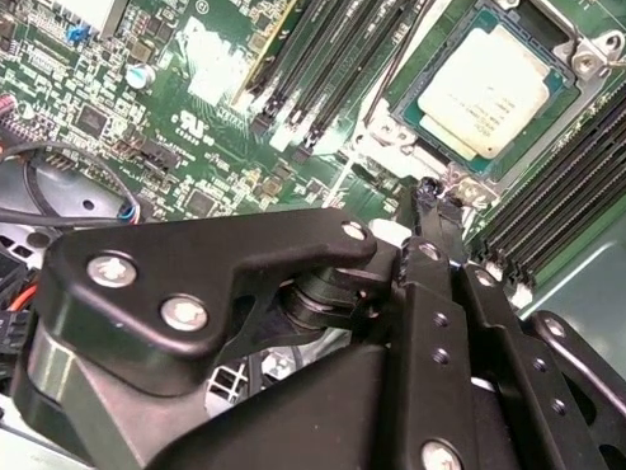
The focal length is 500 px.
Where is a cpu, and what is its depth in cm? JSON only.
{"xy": [493, 90], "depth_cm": 20.2}
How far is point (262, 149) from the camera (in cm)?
22.8
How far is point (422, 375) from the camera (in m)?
0.077
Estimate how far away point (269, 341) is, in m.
0.104
